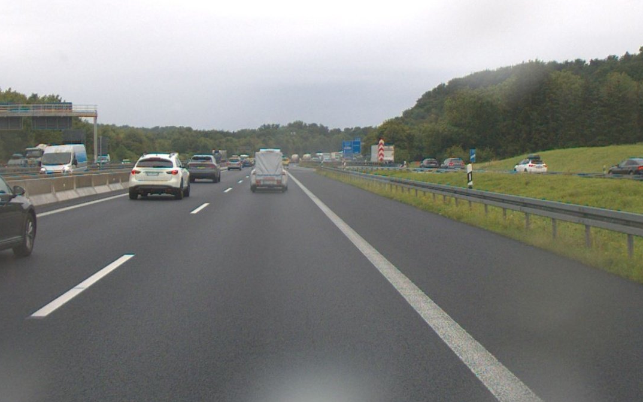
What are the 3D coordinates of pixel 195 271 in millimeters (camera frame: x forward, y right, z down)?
(13147, -1715, 910)

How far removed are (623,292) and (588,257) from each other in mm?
3719

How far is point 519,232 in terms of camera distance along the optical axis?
19.9m

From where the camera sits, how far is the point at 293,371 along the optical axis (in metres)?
7.08

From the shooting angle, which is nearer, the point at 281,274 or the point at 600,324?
the point at 600,324

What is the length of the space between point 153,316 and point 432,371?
3387 millimetres

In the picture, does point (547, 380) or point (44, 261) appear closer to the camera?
point (547, 380)

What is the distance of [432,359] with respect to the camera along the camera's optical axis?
7.65 m

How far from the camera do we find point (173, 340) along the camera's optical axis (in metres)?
8.33

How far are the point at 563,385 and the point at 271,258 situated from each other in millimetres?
8678

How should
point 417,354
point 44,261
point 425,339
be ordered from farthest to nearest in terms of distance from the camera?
point 44,261, point 425,339, point 417,354

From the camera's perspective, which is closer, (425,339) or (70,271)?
(425,339)

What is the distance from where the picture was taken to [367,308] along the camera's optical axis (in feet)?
33.4

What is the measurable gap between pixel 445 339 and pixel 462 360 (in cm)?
96

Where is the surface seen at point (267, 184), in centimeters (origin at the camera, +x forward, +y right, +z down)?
(4395, -246, -74)

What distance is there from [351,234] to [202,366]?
12.7m

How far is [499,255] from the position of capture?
15733 millimetres

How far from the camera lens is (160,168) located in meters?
34.6

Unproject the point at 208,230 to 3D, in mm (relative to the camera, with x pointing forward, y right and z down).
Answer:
(20155, -2353, 599)

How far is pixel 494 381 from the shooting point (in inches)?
266

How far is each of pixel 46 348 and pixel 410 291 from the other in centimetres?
485

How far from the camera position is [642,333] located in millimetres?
8843

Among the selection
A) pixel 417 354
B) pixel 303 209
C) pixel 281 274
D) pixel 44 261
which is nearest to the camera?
pixel 417 354
